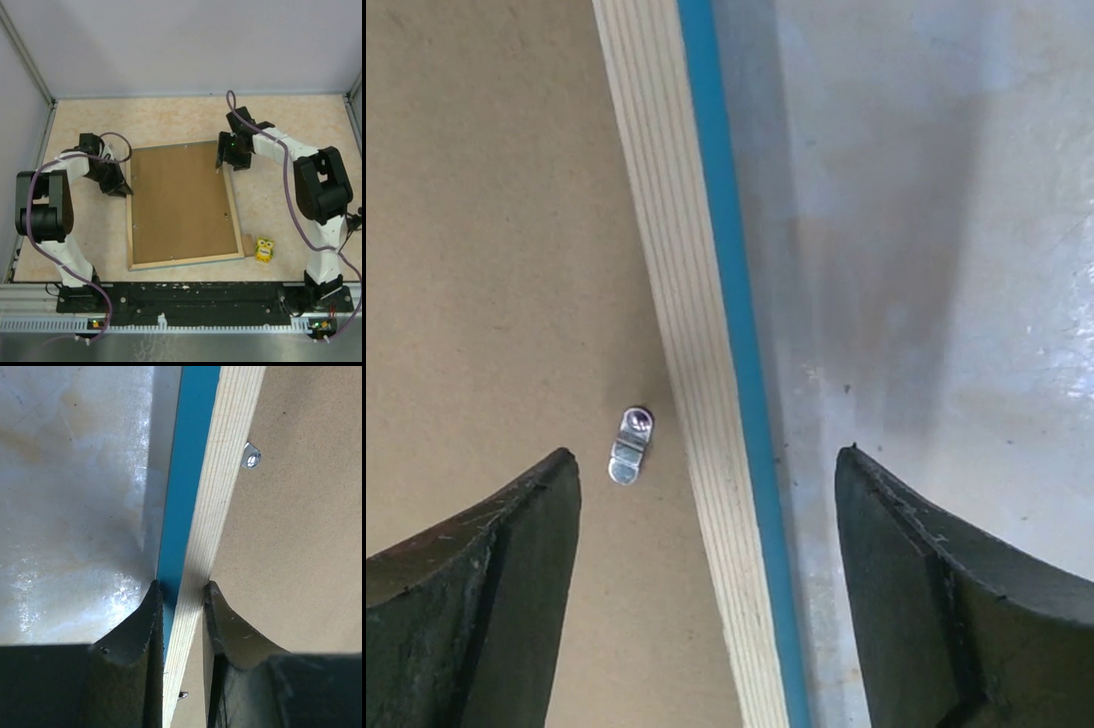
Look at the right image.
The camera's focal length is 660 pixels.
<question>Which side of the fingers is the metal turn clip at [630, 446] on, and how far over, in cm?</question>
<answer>2.2cm left to line up with the metal turn clip at [630, 446].</answer>
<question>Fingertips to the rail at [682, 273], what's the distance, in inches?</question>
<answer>Close to 1.7in.</answer>
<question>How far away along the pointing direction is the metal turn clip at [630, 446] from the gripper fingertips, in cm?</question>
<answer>Roughly 1.9cm ahead of the tips.</answer>
